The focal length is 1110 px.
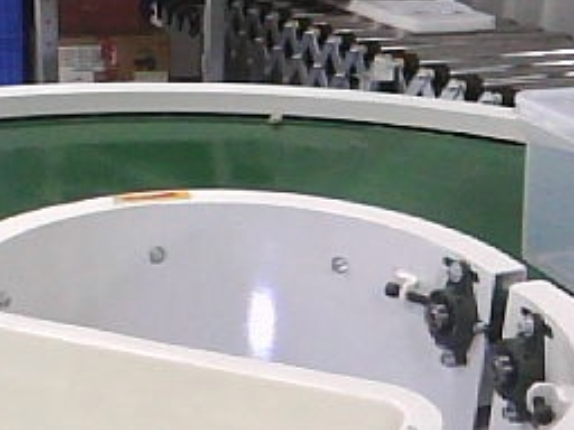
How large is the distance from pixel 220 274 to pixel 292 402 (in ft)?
2.747

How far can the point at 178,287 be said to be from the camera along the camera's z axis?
4.043 feet

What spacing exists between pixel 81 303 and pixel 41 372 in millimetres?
749

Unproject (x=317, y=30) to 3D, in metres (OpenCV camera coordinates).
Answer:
(0.074, -0.448, 2.751)

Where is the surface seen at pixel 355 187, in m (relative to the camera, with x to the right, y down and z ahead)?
(0.088, -0.035, 1.420)

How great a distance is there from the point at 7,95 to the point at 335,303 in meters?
0.696

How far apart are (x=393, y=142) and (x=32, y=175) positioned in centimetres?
53.4

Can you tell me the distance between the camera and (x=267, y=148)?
1569 millimetres

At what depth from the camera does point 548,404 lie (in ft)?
3.013

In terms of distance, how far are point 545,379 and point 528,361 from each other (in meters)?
0.023

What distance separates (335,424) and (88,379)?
0.329ft

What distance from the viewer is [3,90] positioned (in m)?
1.680

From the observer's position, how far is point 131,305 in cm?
121.8

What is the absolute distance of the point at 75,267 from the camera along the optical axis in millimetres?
1158

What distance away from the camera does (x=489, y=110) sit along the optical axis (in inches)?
67.20

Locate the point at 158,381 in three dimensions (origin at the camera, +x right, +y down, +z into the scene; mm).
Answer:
(-49, 64, 417)

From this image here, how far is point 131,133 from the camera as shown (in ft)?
5.286

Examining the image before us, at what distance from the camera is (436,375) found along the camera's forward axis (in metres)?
1.138
